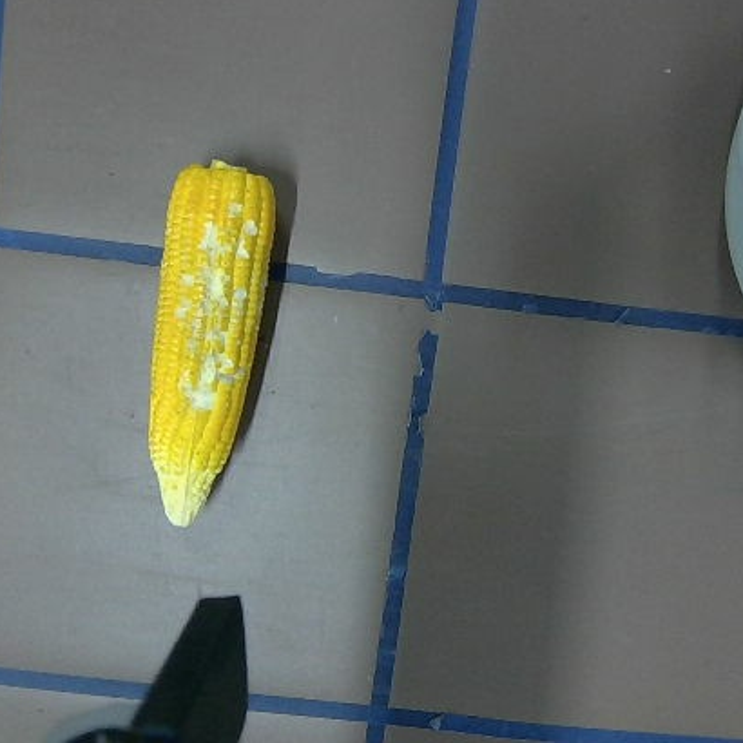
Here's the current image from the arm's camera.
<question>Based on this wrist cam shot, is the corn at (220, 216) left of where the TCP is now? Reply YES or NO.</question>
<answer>YES</answer>
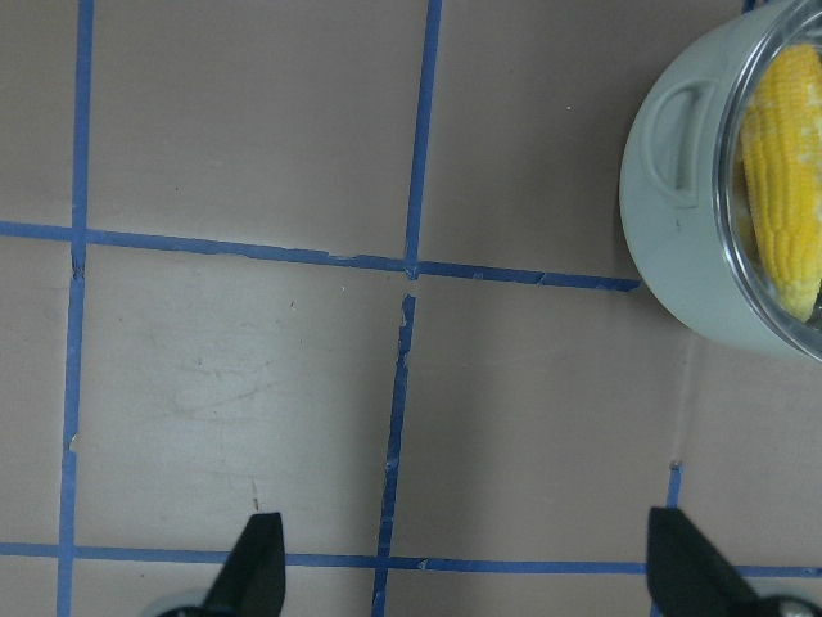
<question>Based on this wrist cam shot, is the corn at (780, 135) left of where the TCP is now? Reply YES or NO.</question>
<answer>NO</answer>
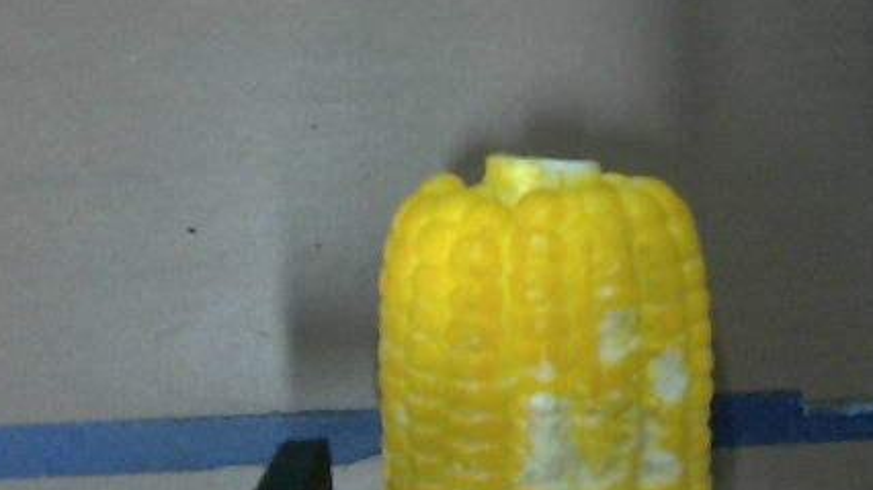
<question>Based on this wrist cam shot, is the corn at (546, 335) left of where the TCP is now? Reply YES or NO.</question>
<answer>YES</answer>
